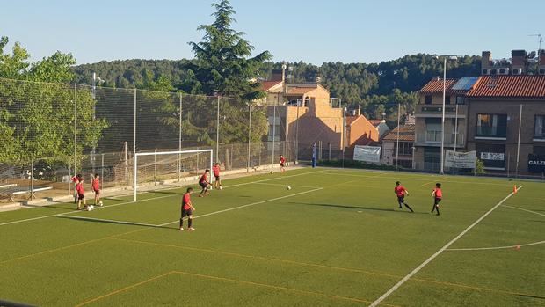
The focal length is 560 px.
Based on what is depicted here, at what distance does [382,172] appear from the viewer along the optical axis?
2144 inches

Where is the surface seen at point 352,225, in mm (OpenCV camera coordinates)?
(3486, 3158, 24500)

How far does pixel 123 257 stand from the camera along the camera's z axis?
17797mm

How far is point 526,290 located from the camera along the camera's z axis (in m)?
14.8

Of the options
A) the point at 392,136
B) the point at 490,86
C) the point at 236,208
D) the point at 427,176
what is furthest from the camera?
the point at 392,136

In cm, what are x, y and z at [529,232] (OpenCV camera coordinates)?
(1091, 336, 2372)

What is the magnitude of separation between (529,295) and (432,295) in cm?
256

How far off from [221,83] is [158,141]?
682 inches

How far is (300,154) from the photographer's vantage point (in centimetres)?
6731

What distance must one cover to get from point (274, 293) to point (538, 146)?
164 ft

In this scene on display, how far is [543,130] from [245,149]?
30630 millimetres

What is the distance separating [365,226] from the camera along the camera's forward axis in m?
24.4

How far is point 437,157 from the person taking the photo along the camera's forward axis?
6197cm

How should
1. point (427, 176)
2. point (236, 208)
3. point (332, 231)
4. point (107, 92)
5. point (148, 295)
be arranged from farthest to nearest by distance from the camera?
point (427, 176) → point (107, 92) → point (236, 208) → point (332, 231) → point (148, 295)

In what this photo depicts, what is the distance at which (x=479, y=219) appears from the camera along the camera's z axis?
89.2 feet

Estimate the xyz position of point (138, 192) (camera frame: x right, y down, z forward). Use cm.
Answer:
(-815, 235, 3400)

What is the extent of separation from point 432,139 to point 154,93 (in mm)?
34758

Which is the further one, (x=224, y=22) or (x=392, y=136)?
(x=392, y=136)

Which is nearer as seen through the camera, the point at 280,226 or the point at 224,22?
the point at 280,226

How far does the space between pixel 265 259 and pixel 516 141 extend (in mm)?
47162

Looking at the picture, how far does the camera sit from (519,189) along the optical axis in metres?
41.9

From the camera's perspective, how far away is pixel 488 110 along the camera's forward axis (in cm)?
6003
